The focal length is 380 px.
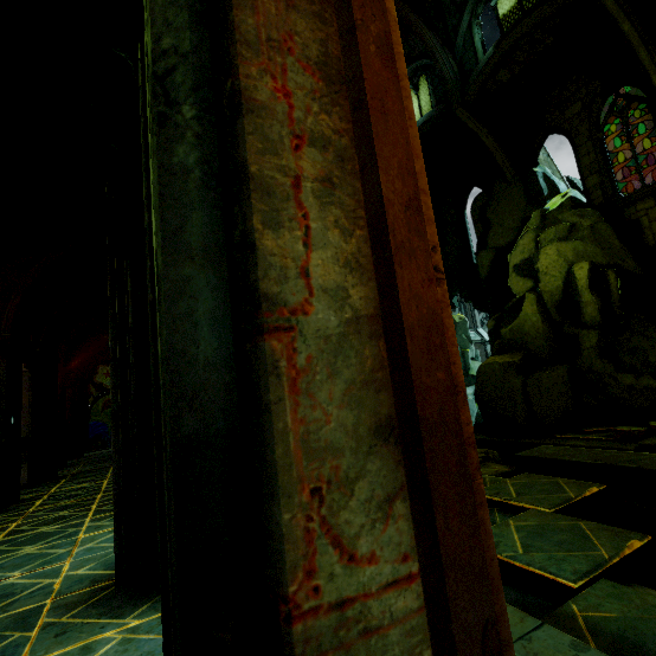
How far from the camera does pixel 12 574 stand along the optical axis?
398 cm

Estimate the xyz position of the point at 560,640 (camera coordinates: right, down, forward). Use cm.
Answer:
(105, 141, 170)

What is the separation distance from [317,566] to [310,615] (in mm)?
58

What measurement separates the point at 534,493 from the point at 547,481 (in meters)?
0.53

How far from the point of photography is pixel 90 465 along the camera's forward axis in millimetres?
12607

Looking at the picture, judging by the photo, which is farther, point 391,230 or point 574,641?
point 574,641

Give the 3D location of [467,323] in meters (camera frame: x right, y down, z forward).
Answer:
(10.41, -0.35, 27.73)

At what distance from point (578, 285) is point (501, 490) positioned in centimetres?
1086

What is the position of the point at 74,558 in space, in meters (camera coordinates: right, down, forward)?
(-2.68, 2.43, 4.23)

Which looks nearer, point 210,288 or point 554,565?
point 210,288

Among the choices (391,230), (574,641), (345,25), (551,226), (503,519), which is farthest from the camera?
(551,226)

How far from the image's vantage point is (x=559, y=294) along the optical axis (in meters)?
13.6

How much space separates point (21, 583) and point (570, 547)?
4.95 meters

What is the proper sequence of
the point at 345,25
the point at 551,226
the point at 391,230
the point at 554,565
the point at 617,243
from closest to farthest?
the point at 391,230, the point at 345,25, the point at 554,565, the point at 617,243, the point at 551,226

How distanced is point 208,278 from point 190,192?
183 millimetres

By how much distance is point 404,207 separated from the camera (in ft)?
2.97

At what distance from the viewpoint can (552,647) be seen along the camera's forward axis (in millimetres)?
1665

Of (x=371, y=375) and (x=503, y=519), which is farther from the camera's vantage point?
(x=503, y=519)

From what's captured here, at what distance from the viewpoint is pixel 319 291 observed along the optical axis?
0.64 m

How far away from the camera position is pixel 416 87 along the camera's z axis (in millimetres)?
19268

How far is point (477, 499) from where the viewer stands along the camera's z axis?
39.2 inches

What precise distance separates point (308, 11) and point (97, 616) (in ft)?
12.6

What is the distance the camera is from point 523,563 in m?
3.02
